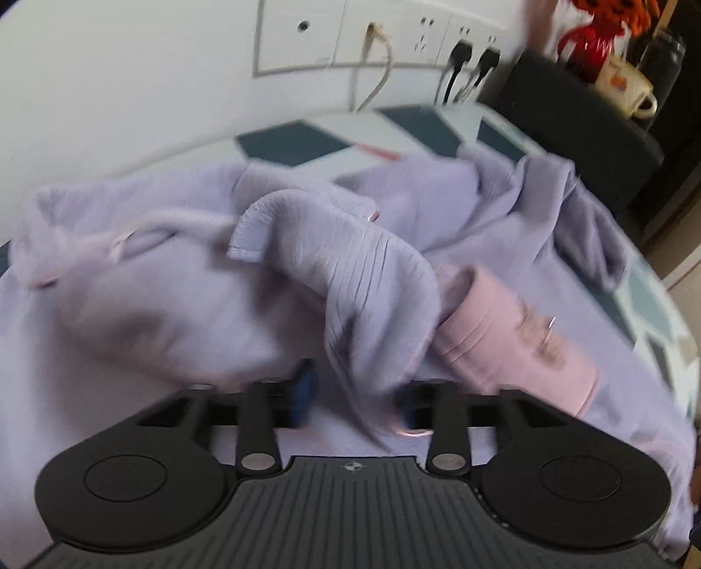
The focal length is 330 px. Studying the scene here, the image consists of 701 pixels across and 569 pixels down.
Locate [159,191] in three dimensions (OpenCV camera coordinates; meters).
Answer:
(-0.132, -0.067, 0.189)

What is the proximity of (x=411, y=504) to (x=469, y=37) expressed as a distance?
19.09 inches

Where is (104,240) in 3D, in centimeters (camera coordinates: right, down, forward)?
(-15.4, -3.1, 15.7)

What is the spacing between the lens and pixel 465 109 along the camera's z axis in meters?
0.412

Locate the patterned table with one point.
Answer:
(285, 145)

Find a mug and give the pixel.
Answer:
(626, 88)

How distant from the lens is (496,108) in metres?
0.441

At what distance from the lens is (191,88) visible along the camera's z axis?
212mm

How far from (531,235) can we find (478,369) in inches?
5.83

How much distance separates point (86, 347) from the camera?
0.129 meters

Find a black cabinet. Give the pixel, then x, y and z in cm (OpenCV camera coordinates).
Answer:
[569, 114], at (32.4, -26.2, 35.1)

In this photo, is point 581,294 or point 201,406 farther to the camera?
point 581,294

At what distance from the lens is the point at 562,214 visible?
0.864 feet

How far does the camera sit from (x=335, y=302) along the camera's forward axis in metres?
0.128

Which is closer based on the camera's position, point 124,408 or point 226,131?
point 124,408

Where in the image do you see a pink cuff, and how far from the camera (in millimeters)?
(517,332), 151 millimeters

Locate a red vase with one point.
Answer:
(587, 39)

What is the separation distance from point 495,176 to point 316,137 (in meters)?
0.172

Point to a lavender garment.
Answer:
(153, 306)

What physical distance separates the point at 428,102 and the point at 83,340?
46.0 centimetres

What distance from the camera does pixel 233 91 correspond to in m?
0.239

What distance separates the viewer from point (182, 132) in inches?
9.50

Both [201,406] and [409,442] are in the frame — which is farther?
[409,442]
